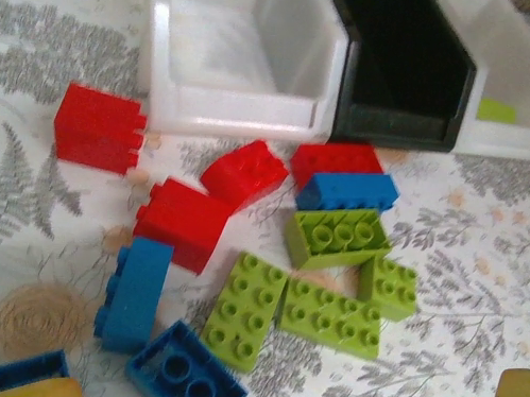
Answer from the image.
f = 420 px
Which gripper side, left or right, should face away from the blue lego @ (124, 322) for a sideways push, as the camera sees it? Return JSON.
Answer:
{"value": "right"}
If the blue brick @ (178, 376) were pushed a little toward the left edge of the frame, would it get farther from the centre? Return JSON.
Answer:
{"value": "yes"}
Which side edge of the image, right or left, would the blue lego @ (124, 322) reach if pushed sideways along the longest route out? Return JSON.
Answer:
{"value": "right"}
